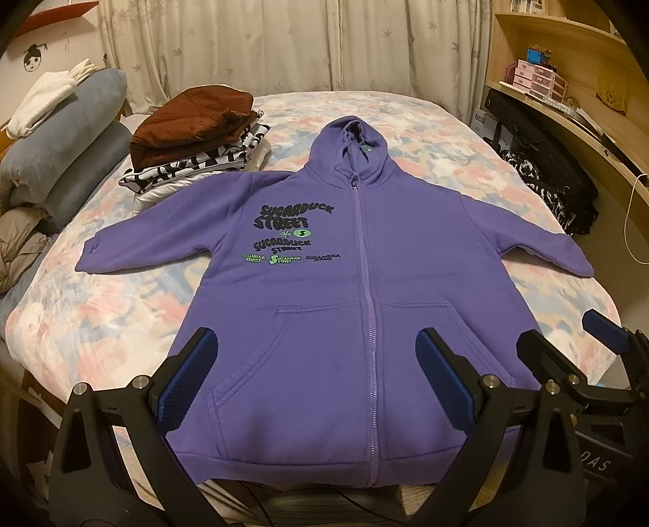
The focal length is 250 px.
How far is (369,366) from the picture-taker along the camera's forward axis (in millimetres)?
255

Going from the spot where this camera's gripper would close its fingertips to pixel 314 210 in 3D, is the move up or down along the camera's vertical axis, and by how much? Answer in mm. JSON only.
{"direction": "up", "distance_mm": 124}

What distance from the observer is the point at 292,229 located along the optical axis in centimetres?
42.3

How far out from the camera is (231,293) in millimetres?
331

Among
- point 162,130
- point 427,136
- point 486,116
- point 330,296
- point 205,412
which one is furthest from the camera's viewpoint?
point 486,116

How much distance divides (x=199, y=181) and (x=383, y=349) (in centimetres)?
45.6

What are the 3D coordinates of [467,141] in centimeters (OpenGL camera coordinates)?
(58.9, 46.2, -78.9)

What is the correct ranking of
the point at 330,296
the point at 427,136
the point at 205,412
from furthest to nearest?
1. the point at 427,136
2. the point at 330,296
3. the point at 205,412

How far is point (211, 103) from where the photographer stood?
20.59 inches

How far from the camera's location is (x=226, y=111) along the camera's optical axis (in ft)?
1.633

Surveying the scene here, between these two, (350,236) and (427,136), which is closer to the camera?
(350,236)

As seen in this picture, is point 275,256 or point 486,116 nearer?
point 275,256

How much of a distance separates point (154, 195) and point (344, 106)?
93.2 centimetres

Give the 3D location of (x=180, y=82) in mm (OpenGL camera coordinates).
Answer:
(-962, 1232, -1235)

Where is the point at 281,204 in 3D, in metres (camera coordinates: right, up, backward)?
(-0.070, 0.103, -0.469)

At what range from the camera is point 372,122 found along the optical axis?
2.810ft

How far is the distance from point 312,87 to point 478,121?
115.5 cm

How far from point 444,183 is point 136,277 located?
69.6cm

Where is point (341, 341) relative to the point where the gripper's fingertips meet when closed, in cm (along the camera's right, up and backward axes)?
(2.7, -6.1, -15.0)

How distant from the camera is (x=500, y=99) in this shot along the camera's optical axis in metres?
1.003

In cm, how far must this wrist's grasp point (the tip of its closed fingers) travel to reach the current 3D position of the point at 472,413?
8.9

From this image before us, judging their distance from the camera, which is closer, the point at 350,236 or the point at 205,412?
the point at 205,412

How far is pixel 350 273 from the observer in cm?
35.8

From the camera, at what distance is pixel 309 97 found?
1.169 m

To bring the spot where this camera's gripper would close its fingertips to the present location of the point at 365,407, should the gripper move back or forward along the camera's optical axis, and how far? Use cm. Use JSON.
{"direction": "forward", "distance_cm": 9.1}

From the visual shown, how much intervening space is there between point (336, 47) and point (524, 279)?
5.257 feet

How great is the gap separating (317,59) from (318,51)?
5.9 centimetres
